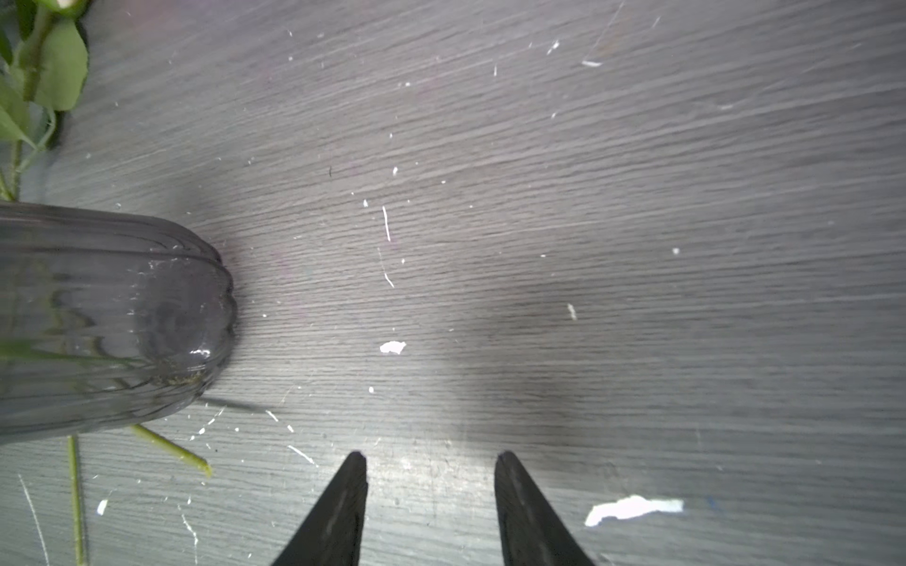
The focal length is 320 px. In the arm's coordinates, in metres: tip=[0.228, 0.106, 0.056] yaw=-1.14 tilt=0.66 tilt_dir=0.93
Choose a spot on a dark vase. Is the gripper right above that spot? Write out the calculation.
Dark vase: pixel (118, 305)
Going straight down, the gripper lands at: (469, 419)
Gap right in the picture: about -0.138 m
Gap up in the picture: about 0.046 m
Picture right, in the arm's axes = (cos(yaw), sin(yaw)) = (cos(-1.14), sin(-1.14)) = (0.418, -0.909)
Picture up, in the arm's axes = (-sin(yaw), cos(yaw)) = (0.909, 0.418)
Move = gap right * picture right + gap up * picture up = -0.138 * (0.418, -0.909) + 0.046 * (0.909, 0.418) = (-0.016, 0.145) m
Target = tip + move = (0.228, 0.106) + (-0.016, 0.145) = (0.212, 0.251) m
Distance to move = sqrt((-0.016)^2 + 0.145^2) = 0.146 m
Lined up (within 0.02 m)? 0.146 >= 0.02, so no
